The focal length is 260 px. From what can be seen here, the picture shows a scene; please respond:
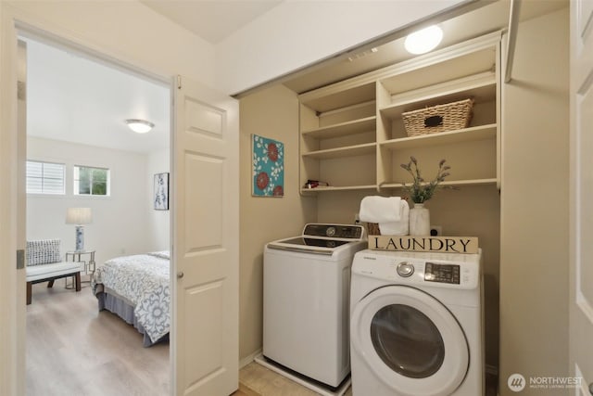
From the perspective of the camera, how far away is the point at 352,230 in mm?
2182

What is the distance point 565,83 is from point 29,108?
16.9 ft

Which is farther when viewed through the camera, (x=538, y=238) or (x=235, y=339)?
(x=235, y=339)

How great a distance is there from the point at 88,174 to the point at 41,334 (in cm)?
335

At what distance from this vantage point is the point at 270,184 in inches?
88.8

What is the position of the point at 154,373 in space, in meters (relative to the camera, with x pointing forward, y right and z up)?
(2.07, -1.14, -1.40)

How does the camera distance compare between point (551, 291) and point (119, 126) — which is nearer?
point (551, 291)

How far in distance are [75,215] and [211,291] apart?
13.7 feet

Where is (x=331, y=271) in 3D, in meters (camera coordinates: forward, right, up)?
(1.76, 0.24, -0.50)

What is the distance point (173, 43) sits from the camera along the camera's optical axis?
1575 mm

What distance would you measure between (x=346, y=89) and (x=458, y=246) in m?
1.54

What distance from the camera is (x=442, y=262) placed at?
1401 mm

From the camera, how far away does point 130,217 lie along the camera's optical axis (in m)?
5.59

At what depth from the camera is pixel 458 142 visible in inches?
81.2

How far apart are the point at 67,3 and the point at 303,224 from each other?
218 cm

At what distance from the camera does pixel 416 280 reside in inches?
55.4

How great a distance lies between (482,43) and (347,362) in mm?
2368

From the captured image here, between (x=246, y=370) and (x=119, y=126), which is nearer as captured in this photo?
(x=246, y=370)

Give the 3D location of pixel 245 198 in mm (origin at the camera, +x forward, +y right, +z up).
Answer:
(2076, -413, -7)

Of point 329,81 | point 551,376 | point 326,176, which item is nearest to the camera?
point 551,376

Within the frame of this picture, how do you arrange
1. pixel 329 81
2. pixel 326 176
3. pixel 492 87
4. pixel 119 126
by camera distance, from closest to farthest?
pixel 492 87
pixel 329 81
pixel 326 176
pixel 119 126

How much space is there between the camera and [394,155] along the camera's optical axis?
7.79 ft

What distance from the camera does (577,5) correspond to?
696mm
